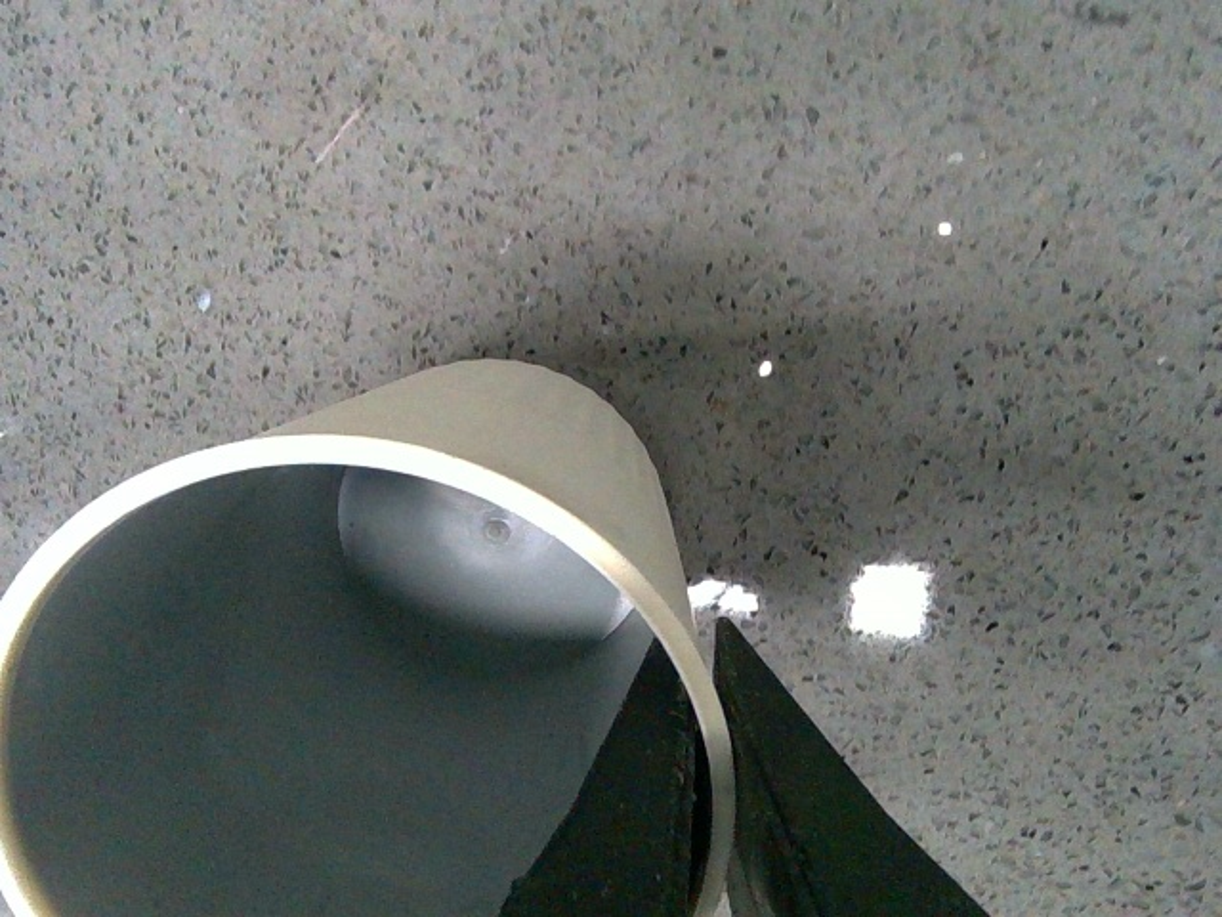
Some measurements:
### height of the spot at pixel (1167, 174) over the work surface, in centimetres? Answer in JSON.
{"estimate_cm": 0.0}

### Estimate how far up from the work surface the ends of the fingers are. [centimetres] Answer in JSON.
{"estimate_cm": 7.9}

